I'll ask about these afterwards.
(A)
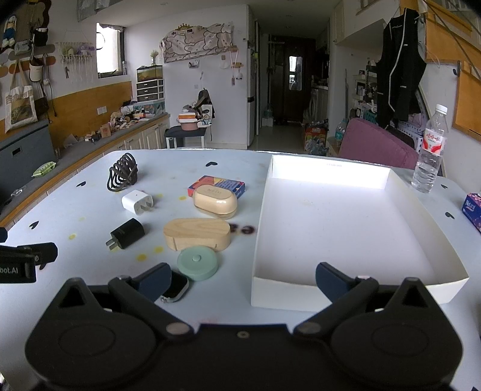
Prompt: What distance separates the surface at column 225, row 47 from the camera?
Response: Its depth is about 210 centimeters.

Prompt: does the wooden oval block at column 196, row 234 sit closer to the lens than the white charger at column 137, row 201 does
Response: yes

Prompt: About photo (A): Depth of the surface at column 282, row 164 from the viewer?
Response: The camera is 44 centimeters from the surface at column 282, row 164.

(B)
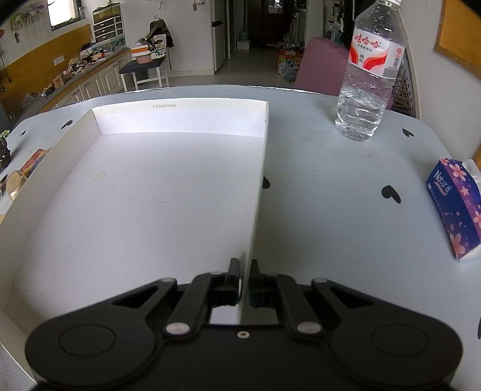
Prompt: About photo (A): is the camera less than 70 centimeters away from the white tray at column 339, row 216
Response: yes

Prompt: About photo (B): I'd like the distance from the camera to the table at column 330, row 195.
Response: Looks like 21 centimeters.

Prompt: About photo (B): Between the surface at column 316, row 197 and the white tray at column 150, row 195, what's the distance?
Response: Looks like 16 centimeters.

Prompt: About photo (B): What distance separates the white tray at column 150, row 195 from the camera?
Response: About 21 centimeters.

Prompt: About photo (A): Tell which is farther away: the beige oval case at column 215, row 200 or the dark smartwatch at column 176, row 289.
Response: The farther one is the beige oval case.

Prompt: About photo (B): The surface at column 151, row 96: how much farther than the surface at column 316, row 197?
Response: Roughly 15 centimeters farther from the camera.

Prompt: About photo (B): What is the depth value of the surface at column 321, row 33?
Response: I'd say 163 centimeters.

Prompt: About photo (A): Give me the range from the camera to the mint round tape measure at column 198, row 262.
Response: Roughly 25 centimeters from the viewpoint.

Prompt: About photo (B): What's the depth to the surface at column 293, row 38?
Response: Looks like 254 centimeters.

